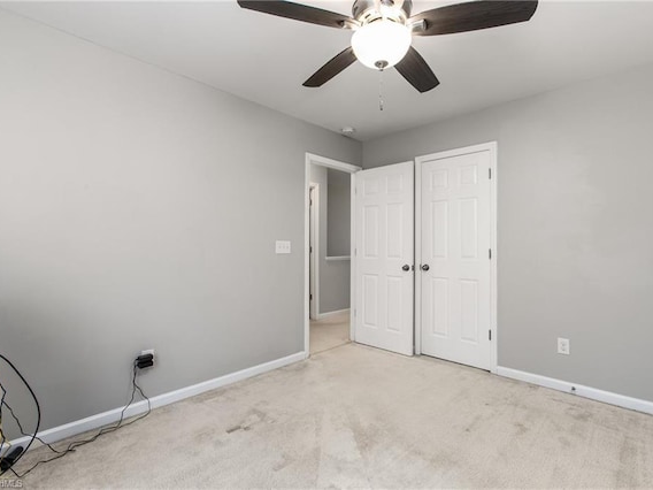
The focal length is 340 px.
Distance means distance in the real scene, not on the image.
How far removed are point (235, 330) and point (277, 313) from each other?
1.50 ft

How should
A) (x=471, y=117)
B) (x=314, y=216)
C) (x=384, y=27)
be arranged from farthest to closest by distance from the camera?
(x=314, y=216) > (x=471, y=117) > (x=384, y=27)

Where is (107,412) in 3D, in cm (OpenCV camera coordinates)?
(-142, 109, 228)

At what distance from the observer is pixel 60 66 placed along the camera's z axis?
213cm

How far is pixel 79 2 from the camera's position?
74.4 inches

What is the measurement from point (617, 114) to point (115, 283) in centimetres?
375

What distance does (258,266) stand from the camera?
3.12 meters

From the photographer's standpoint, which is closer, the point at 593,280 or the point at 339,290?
the point at 593,280

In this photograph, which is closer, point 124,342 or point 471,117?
point 124,342

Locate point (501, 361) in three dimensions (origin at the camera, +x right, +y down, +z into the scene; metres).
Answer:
(1.57, 1.04, 2.98)

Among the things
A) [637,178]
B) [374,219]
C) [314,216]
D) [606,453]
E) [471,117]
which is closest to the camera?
[606,453]

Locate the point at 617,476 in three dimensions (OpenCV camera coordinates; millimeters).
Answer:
(1458, 1158, 1639)

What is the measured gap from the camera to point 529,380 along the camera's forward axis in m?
2.81

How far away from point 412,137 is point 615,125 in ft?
5.78

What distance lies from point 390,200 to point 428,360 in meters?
1.73

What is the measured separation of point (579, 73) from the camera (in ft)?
8.02

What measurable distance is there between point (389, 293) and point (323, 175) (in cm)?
256

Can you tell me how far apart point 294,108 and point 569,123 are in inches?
91.3

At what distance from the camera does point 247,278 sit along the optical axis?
3.05 metres

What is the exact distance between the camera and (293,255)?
3.42 metres

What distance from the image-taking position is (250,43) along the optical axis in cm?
219

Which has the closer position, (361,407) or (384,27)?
(384,27)

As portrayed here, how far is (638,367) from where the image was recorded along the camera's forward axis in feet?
7.59
